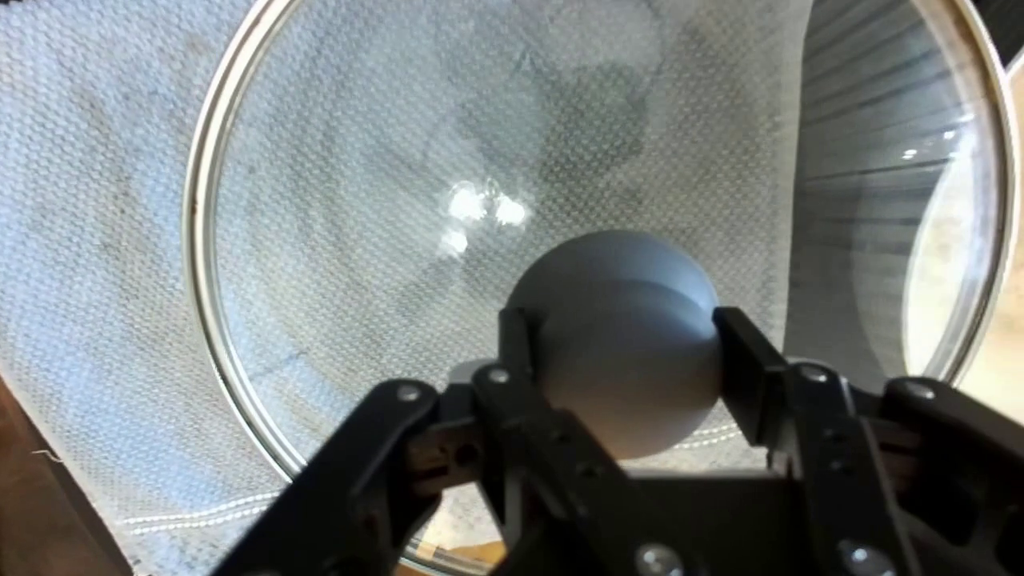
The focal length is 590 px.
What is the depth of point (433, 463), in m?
0.115
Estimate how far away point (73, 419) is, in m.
0.326
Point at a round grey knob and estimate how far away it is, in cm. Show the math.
Pixel: (622, 301)
Endpoints: (588, 234), (664, 450)
Apparent size = sqrt((664 - 588)^2 + (450 - 234)^2) = 229 px
Actual size: about 6.0 cm
Distance from the camera = focal length * actual size / apparent size = 590 * 6.0 / 229 = 15.5 cm
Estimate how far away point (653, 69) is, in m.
0.253
